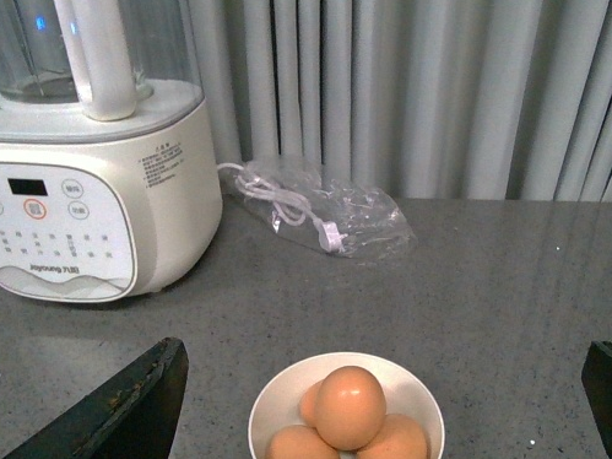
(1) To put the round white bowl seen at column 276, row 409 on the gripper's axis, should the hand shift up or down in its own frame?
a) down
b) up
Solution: a
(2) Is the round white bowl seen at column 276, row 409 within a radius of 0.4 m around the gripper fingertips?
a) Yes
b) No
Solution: a
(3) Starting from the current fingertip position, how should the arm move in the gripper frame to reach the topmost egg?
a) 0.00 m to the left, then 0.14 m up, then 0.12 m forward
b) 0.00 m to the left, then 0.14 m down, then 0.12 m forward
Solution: b
